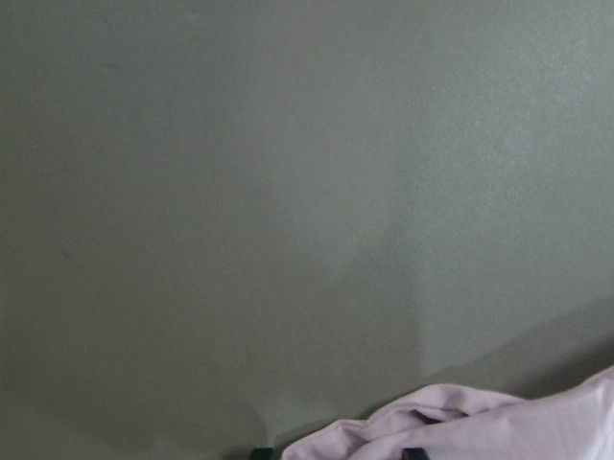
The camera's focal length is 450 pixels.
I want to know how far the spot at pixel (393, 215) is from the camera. 168 mm
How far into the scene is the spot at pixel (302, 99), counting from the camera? 165 mm
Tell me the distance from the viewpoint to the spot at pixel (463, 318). 170 mm
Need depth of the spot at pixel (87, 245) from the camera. 151 mm
